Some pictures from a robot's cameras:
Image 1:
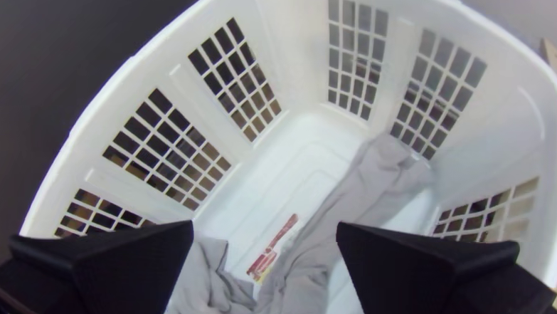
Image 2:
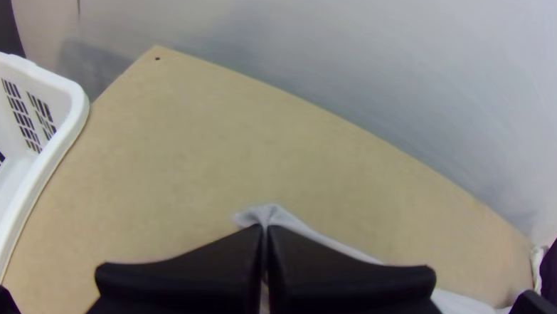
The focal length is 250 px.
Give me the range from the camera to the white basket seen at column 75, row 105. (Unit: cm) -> 18.3 centimeters
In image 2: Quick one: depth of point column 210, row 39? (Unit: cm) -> 39.9 centimeters
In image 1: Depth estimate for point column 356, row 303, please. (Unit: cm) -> 29.8 centimeters
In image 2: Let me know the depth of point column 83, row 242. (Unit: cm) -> 13.9 centimeters
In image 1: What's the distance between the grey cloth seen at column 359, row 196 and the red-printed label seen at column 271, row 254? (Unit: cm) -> 16.0 centimeters
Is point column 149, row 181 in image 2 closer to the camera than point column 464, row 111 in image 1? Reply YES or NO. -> YES
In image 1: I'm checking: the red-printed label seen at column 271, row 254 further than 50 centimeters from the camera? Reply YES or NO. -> NO
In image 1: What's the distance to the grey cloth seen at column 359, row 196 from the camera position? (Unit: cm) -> 34.6 centimeters
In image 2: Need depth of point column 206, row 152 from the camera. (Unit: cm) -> 22.2 centimeters
